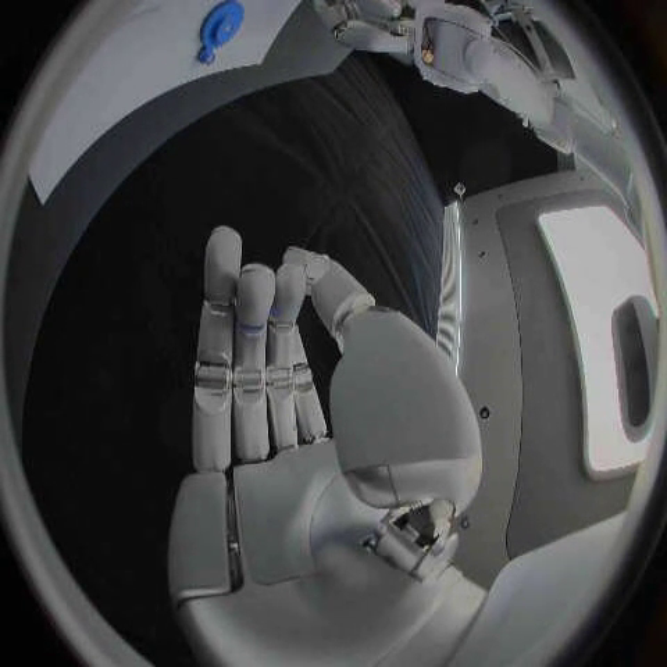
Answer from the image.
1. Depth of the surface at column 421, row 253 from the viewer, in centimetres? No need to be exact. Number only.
145
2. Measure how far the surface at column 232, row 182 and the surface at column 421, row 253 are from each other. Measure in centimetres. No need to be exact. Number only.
149
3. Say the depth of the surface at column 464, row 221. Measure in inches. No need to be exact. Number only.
80
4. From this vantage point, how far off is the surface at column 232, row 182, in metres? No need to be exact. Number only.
0.48
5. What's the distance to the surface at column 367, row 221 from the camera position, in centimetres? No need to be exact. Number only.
95
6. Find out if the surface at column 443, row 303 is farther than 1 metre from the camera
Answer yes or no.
Yes
